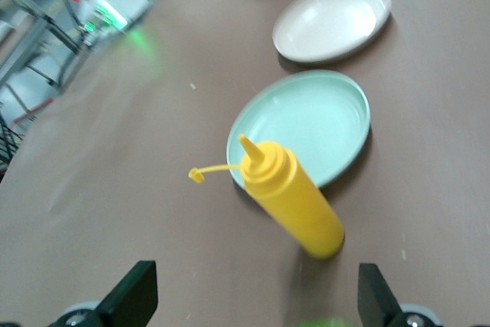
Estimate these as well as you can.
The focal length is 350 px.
1. How far ahead of the fingertips, along the approach axis, is the bottle?
Approx. 0.091 m
2. How far should the hand move laterally to line up with the bottle?
Right: 0.006 m
